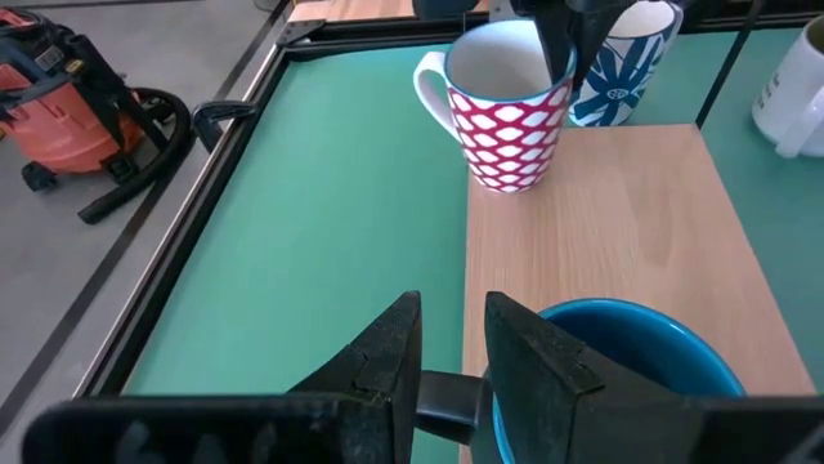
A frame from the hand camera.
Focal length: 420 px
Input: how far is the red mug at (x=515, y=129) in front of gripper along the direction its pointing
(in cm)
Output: around 18.1 cm
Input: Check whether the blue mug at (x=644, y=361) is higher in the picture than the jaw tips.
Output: no
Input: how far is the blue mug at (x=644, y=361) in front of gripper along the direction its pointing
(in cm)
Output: around 4.3 cm
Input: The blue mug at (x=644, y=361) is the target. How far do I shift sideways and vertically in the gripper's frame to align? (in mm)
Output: right: 81 mm, down: 48 mm
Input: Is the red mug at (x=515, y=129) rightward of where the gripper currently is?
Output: yes
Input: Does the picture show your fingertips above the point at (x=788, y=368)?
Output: yes
